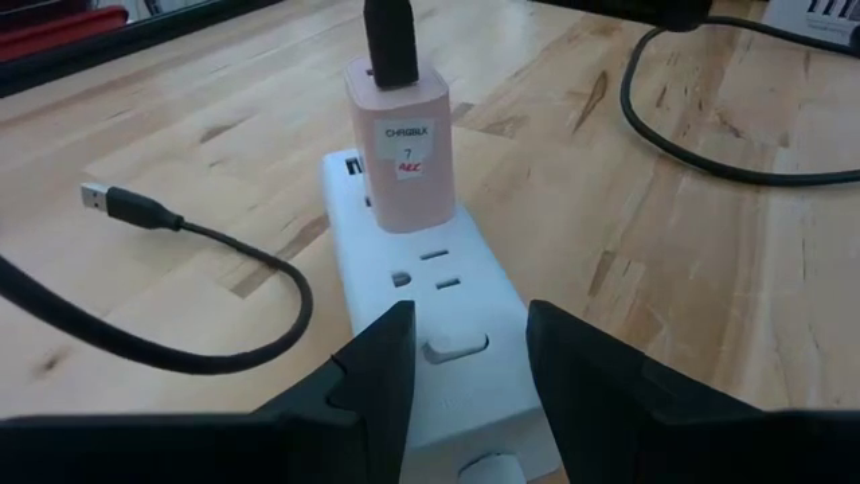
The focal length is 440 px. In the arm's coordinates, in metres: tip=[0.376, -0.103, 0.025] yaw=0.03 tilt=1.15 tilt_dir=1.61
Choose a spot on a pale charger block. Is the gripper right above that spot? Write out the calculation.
Pale charger block: pixel (402, 170)
Going straight down, the gripper lands at: (473, 328)
Gap right in the image ~ -0.019 m
Gap up in the image ~ 0.041 m
Image right, in the arm's axes = (cos(yaw), sin(yaw)) = (cos(0.03), sin(0.03)) = (1.000, 0.030)
Image up, in the arm's axes = (-sin(yaw), cos(yaw)) = (-0.030, 1.000)
Move = gap right * image right + gap up * image up = -0.019 * (1.000, 0.030) + 0.041 * (-0.030, 1.000) = (-0.020, 0.040) m
Goal = tip + move = (0.376, -0.103) + (-0.020, 0.040) = (0.356, -0.063) m
Distance to move = sqrt((-0.020)**2 + 0.040**2) = 0.045 m
Lined up (within 0.02 m)? 0.045 >= 0.02, so no
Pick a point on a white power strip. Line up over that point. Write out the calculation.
White power strip: pixel (437, 291)
Going straight down, the gripper lands at: (473, 328)
Gap right in the image ~ -0.010 m
Gap up in the image ~ 0.013 m
Image right, in the arm's axes = (cos(yaw), sin(yaw)) = (cos(0.03), sin(0.03)) = (1.000, 0.030)
Image up, in the arm's axes = (-sin(yaw), cos(yaw)) = (-0.030, 1.000)
Move = gap right * image right + gap up * image up = -0.010 * (1.000, 0.030) + 0.013 * (-0.030, 1.000) = (-0.010, 0.013) m
Goal = tip + move = (0.376, -0.103) + (-0.010, 0.013) = (0.366, -0.090) m
Distance to move = sqrt((-0.010)**2 + 0.013**2) = 0.016 m
Already lined up (within 0.02 m)? 0.016 < 0.02, so yes
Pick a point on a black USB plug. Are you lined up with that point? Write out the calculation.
Black USB plug: pixel (390, 38)
Going straight down, the gripper lands at: (473, 328)
Gap right in the image ~ -0.020 m
Gap up in the image ~ 0.056 m
Image right, in the arm's axes = (cos(yaw), sin(yaw)) = (cos(0.03), sin(0.03)) = (1.000, 0.030)
Image up, in the arm's axes = (-sin(yaw), cos(yaw)) = (-0.030, 1.000)
Move = gap right * image right + gap up * image up = -0.020 * (1.000, 0.030) + 0.056 * (-0.030, 1.000) = (-0.022, 0.055) m
Goal = tip + move = (0.376, -0.103) + (-0.022, 0.055) = (0.354, -0.048) m
Distance to move = sqrt((-0.022)**2 + 0.055**2) = 0.059 m
Lined up (within 0.02 m)? 0.059 >= 0.02, so no
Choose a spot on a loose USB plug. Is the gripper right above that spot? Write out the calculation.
Loose USB plug: pixel (109, 202)
Going straight down, the gripper lands at: (473, 328)
Gap right in the image ~ -0.160 m
Gap up in the image ~ 0.091 m
Image right, in the arm's axes = (cos(yaw), sin(yaw)) = (cos(0.03), sin(0.03)) = (1.000, 0.030)
Image up, in the arm's axes = (-sin(yaw), cos(yaw)) = (-0.030, 1.000)
Move = gap right * image right + gap up * image up = -0.160 * (1.000, 0.030) + 0.091 * (-0.030, 1.000) = (-0.163, 0.086) m
Goal = tip + move = (0.376, -0.103) + (-0.163, 0.086) = (0.213, -0.017) m
Distance to move = sqrt((-0.163)**2 + 0.086**2) = 0.184 m
Lined up (within 0.02 m)? 0.184 >= 0.02, so no
